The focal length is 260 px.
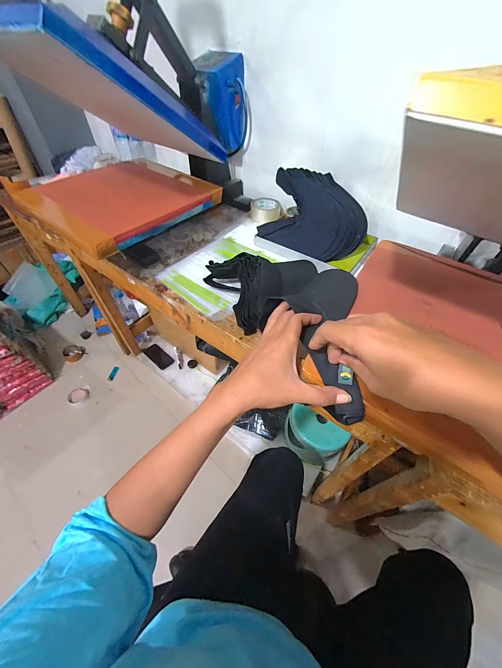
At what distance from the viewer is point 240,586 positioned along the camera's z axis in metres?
0.47

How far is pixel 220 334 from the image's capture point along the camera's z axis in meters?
0.63

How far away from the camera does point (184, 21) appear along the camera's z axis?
2.231 feet

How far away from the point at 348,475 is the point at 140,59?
1.04 metres

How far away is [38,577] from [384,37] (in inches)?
40.51

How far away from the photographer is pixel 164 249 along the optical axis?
0.74 meters

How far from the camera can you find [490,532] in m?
0.41

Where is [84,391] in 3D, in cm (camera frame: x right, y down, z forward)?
(-79.0, 27.4, 121.9)

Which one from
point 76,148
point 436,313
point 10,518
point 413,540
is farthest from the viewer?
point 76,148

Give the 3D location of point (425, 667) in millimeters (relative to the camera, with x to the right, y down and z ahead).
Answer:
(283, 543, 417)

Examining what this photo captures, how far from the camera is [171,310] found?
69.0 centimetres

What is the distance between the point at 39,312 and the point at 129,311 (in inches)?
21.91

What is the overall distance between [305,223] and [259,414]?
740 millimetres

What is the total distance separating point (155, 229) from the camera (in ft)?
1.97

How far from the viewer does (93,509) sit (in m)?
0.32

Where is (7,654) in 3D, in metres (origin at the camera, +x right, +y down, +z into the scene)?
(-0.174, 0.230, 0.184)

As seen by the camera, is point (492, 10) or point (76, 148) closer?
point (492, 10)

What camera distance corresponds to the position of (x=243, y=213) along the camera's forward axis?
0.90 m

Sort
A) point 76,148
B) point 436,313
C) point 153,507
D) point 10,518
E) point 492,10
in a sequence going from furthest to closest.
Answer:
1. point 76,148
2. point 10,518
3. point 492,10
4. point 436,313
5. point 153,507

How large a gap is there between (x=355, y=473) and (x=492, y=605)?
870mm

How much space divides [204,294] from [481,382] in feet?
1.74

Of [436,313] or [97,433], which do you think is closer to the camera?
[436,313]
